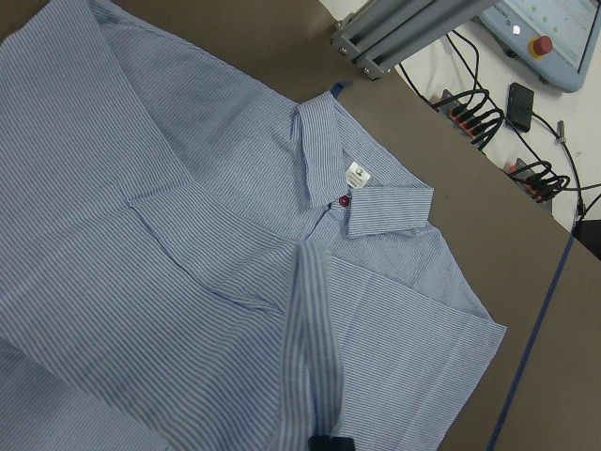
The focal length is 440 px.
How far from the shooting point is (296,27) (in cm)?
44.9

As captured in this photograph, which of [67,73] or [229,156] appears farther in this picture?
[229,156]

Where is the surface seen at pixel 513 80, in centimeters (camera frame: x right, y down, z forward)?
(35.6, -24.8, 73.2)

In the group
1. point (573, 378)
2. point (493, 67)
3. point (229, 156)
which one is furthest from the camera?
point (493, 67)

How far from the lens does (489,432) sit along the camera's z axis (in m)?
0.532

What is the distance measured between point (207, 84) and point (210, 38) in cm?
4.5

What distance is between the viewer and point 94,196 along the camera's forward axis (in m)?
0.359

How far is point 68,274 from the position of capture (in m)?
0.335

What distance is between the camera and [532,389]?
0.566 meters

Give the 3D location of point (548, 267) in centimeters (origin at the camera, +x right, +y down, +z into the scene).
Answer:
(33.7, 5.3, 59.3)

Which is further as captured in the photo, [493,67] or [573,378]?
[493,67]

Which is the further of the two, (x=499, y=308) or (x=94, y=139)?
(x=499, y=308)

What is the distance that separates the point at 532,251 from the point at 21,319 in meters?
0.578

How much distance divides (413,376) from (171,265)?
0.967 ft

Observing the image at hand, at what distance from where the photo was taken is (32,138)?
1.128ft

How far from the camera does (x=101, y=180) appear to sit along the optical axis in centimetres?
36.2

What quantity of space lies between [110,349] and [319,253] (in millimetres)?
216

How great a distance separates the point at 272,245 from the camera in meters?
0.423

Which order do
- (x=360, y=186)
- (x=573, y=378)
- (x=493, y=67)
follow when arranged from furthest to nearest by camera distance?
(x=493, y=67)
(x=573, y=378)
(x=360, y=186)

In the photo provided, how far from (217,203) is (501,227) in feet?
1.214

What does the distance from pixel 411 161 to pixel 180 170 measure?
0.262m

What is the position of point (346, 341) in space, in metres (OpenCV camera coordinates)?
(0.047, 0.118, 0.454)

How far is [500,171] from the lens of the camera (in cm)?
56.3
